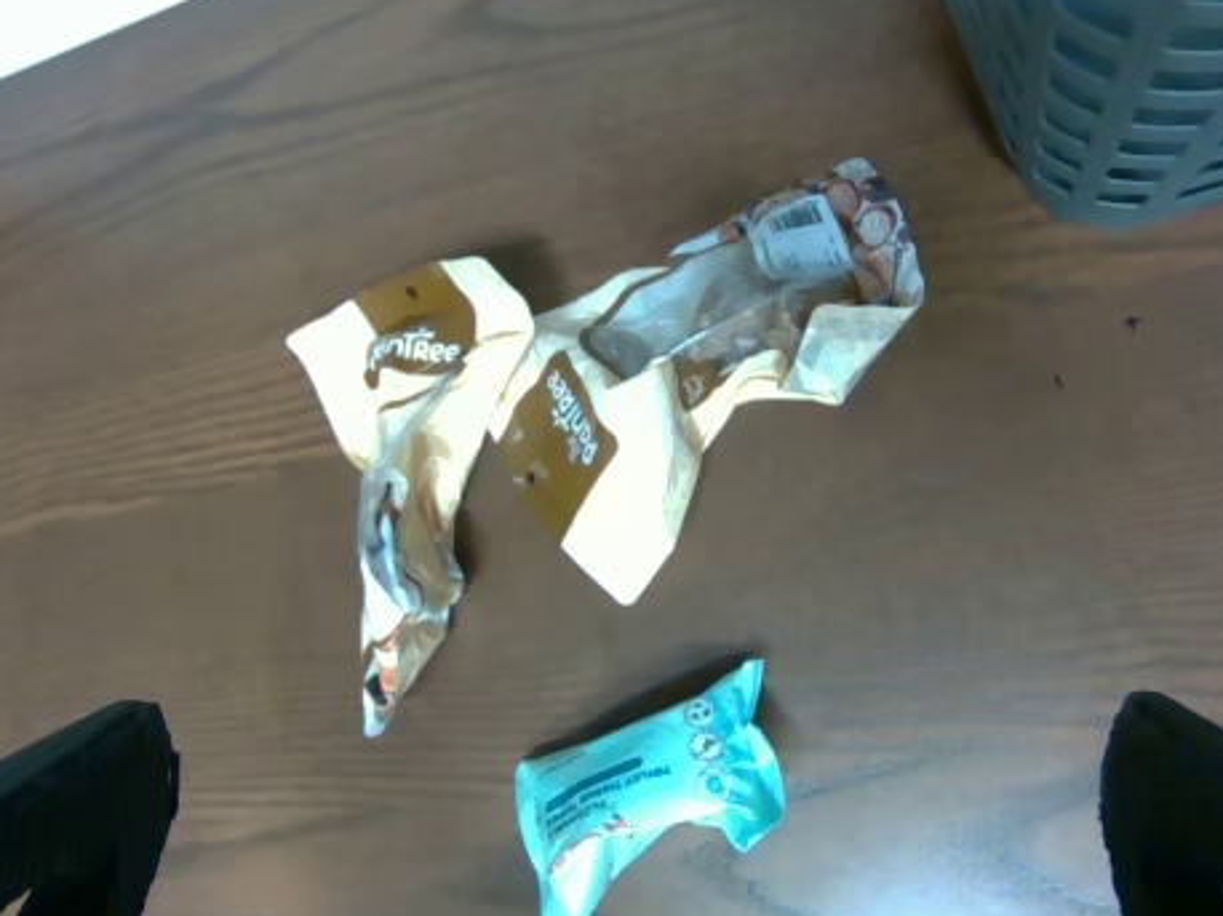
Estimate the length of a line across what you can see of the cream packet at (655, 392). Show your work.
Real size: about 22.0 cm
Opposite edges: (534, 508), (880, 179)
Size in pixels = sqrt((880 - 534)^2 + (508 - 179)^2) = 477 px
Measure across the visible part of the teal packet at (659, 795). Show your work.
Real size: about 11.0 cm
Opposite edges: (529, 853), (770, 746)
Size in pixels = sqrt((770 - 529)^2 + (853 - 746)^2) = 264 px
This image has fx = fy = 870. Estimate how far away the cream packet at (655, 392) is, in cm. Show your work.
Distance = focal length * real size / size in pixels = 870 * 22.0 / 477 = 40.1 cm
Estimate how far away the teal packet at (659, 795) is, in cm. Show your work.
Distance = focal length * real size / size in pixels = 870 * 11.0 / 264 = 36.2 cm
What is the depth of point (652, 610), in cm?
40.3
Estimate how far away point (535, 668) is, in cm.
41.5
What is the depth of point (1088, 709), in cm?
33.9
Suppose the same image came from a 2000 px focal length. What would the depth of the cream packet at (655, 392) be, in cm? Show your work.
Distance = focal length * real size / size in pixels = 2000 * 22.0 / 477 = 92.2 cm
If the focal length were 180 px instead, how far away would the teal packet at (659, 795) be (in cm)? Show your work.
Distance = focal length * real size / size in pixels = 180 * 11.0 / 264 = 7.5 cm
